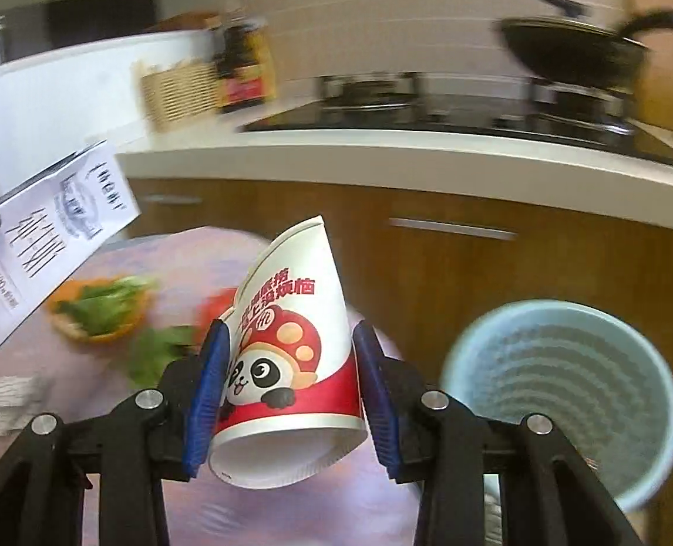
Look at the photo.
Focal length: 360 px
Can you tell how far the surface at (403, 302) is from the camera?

511 millimetres.

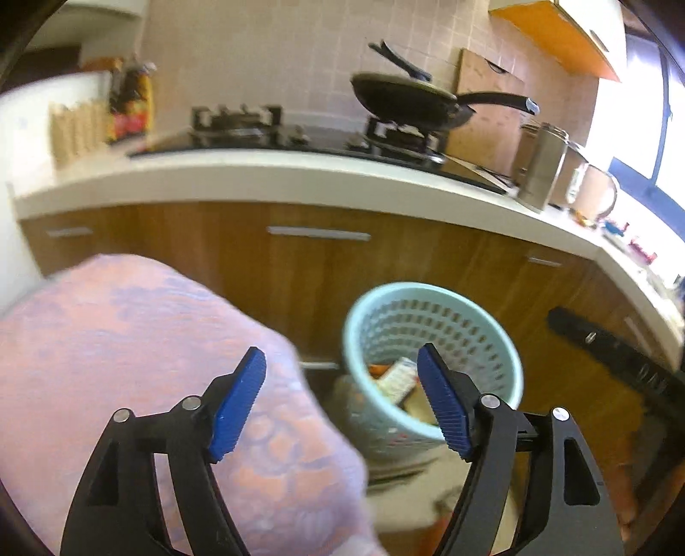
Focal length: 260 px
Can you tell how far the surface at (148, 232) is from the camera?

325 millimetres.

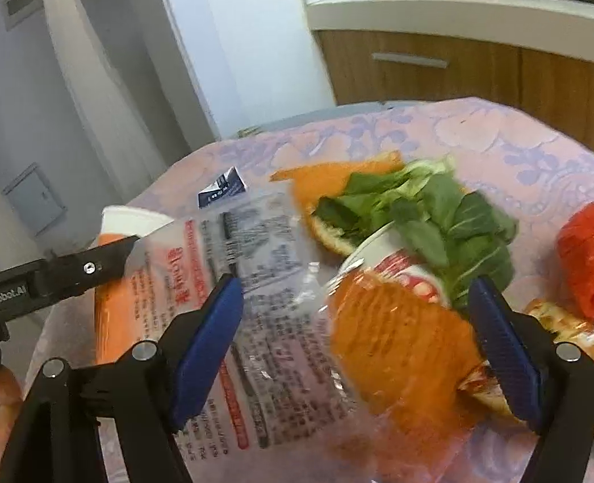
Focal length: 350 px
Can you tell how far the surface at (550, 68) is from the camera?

278 millimetres.

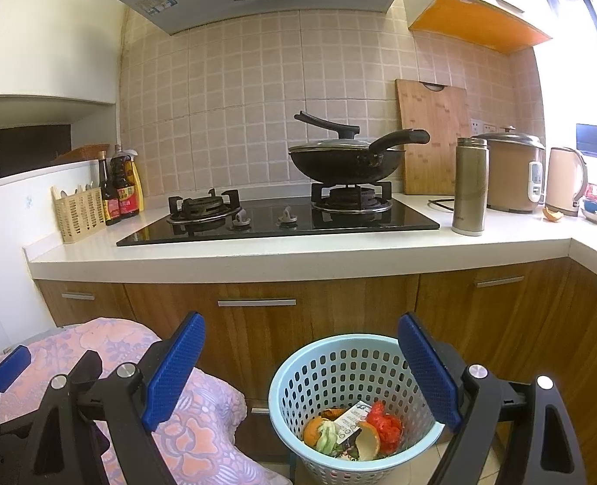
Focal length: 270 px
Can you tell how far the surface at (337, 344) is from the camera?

454 millimetres.

